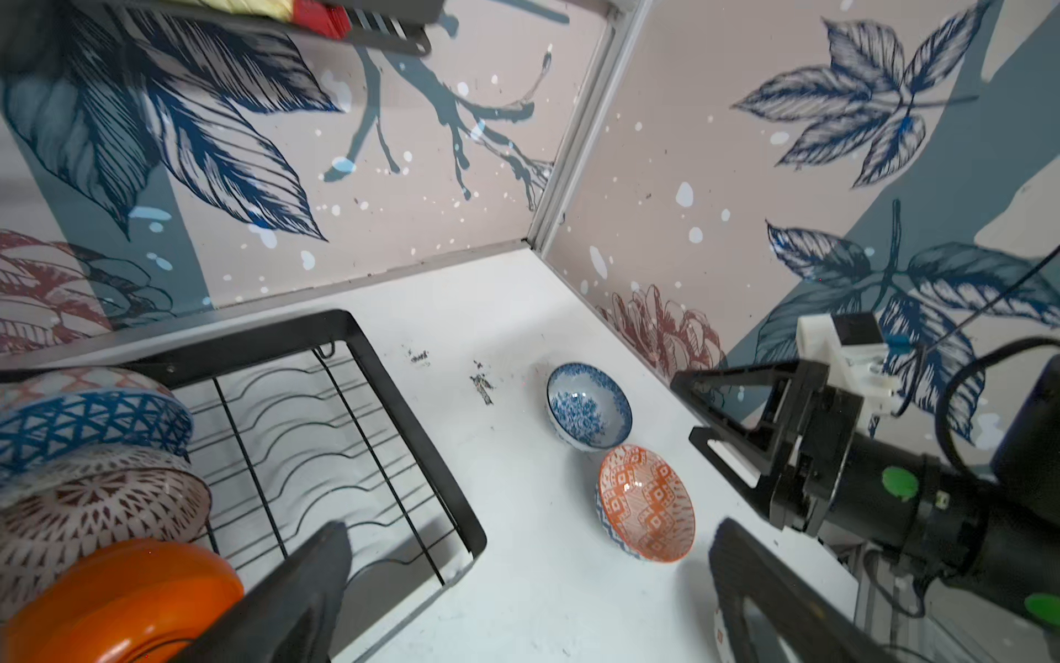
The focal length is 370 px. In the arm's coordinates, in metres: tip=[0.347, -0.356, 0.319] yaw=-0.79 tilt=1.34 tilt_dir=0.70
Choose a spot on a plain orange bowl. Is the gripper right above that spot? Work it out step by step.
Plain orange bowl: pixel (120, 597)
Going straight down, the gripper lands: below the picture
Gap right in the picture ~ -0.155 m
Gap up in the picture ~ 0.024 m
Picture right, in the arm's axes = (cos(yaw), sin(yaw)) = (cos(-0.79), sin(-0.79)) = (0.704, -0.710)
Picture up, in the arm's axes = (-sin(yaw), cos(yaw)) = (0.710, 0.704)
Move = gap right * picture right + gap up * picture up = -0.155 * (0.704, -0.710) + 0.024 * (0.710, 0.704) = (-0.092, 0.127) m
New position = tip + move = (0.347, -0.356) + (-0.092, 0.127) = (0.255, -0.229) m
Distance to move = sqrt((-0.092)**2 + 0.127**2) = 0.157 m
Lined up (within 0.02 m)? 0.157 >= 0.02, so no
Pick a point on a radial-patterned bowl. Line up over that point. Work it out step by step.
Radial-patterned bowl: pixel (97, 511)
Going straight down, the gripper lands: below the picture
Gap right in the picture ~ -0.233 m
Gap up in the picture ~ 0.086 m
Picture right, in the arm's axes = (cos(yaw), sin(yaw)) = (cos(-0.79), sin(-0.79)) = (0.704, -0.710)
Picture up, in the arm's axes = (-sin(yaw), cos(yaw)) = (0.710, 0.704)
Move = gap right * picture right + gap up * picture up = -0.233 * (0.704, -0.710) + 0.086 * (0.710, 0.704) = (-0.103, 0.226) m
New position = tip + move = (0.347, -0.356) + (-0.103, 0.226) = (0.244, -0.130) m
Distance to move = sqrt((-0.103)**2 + 0.226**2) = 0.248 m
Lined up already (within 0.02 m)? 0.248 >= 0.02, so no
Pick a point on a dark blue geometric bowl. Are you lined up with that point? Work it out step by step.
Dark blue geometric bowl: pixel (86, 424)
Going straight down, the gripper lands: below the picture
Gap right in the picture ~ -0.235 m
Gap up in the picture ~ 0.109 m
Picture right, in the arm's axes = (cos(yaw), sin(yaw)) = (cos(-0.79), sin(-0.79)) = (0.704, -0.710)
Picture up, in the arm's axes = (-sin(yaw), cos(yaw)) = (0.710, 0.704)
Move = gap right * picture right + gap up * picture up = -0.235 * (0.704, -0.710) + 0.109 * (0.710, 0.704) = (-0.088, 0.244) m
New position = tip + move = (0.347, -0.356) + (-0.088, 0.244) = (0.259, -0.112) m
Distance to move = sqrt((-0.088)**2 + 0.244**2) = 0.259 m
Lined up (within 0.02 m)? 0.259 >= 0.02, so no
